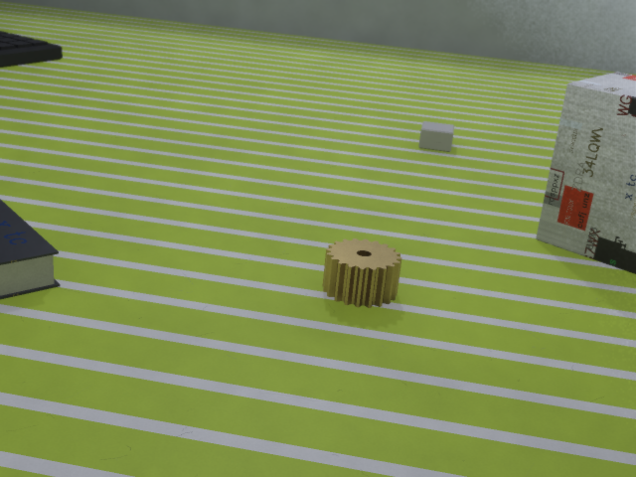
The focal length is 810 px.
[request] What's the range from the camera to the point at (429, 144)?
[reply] 24.2in
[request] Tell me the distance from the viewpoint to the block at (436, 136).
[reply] 24.0in
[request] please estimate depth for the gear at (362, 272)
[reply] 14.1in
